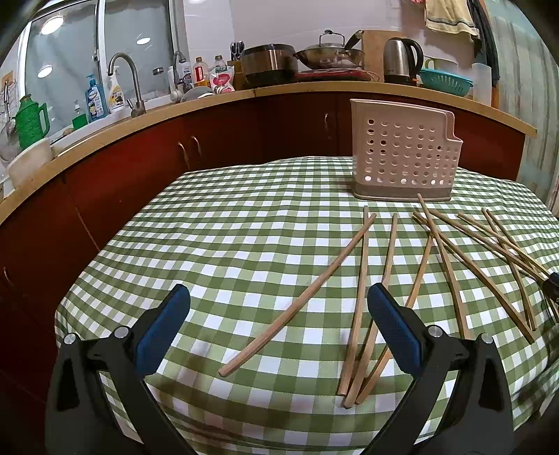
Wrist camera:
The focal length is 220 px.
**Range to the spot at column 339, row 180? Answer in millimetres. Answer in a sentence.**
Relative to the camera, the spot at column 339, row 180 sits at a depth of 372mm.

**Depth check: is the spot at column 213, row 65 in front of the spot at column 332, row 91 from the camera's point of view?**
No

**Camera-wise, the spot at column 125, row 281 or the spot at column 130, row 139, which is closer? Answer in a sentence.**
Measured from the camera, the closer of the spot at column 125, row 281 and the spot at column 130, row 139 is the spot at column 125, row 281.

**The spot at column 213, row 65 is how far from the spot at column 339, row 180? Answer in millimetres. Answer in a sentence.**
The spot at column 339, row 180 and the spot at column 213, row 65 sit about 1124mm from each other.

